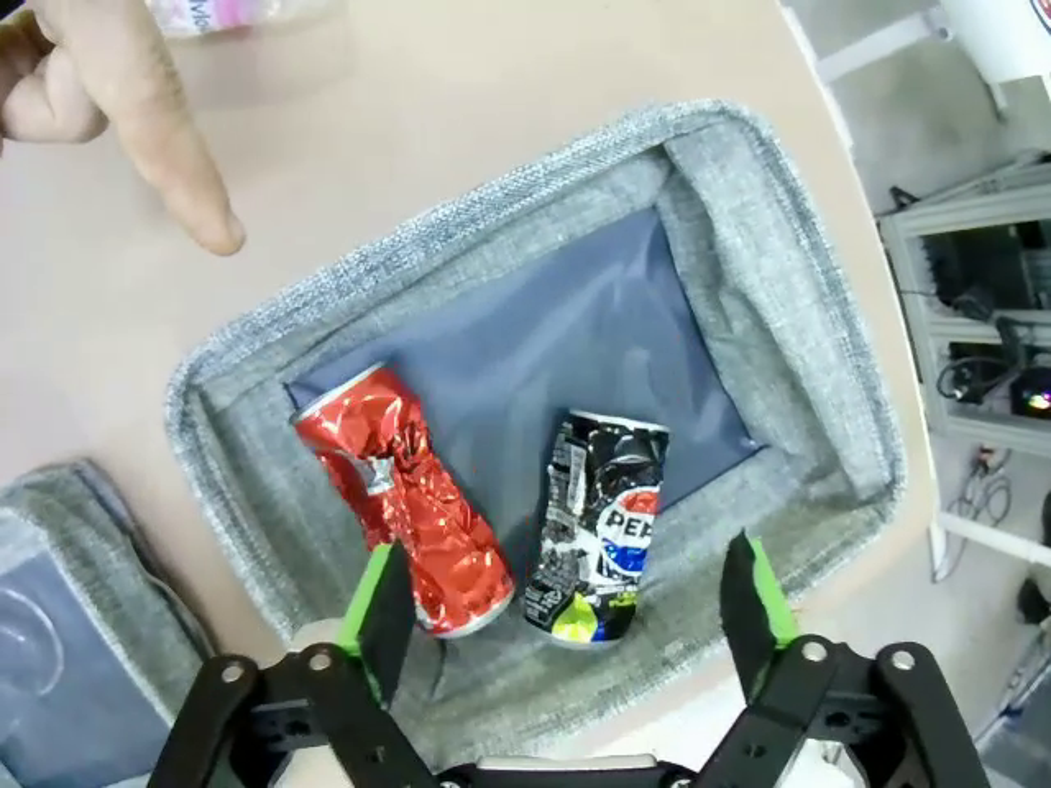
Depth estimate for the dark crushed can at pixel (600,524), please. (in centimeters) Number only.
27.1
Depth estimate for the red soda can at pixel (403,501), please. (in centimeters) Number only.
25.3
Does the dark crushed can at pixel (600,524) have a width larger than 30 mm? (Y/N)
Y
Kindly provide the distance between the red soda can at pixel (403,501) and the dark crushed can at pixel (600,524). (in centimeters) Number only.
9.0
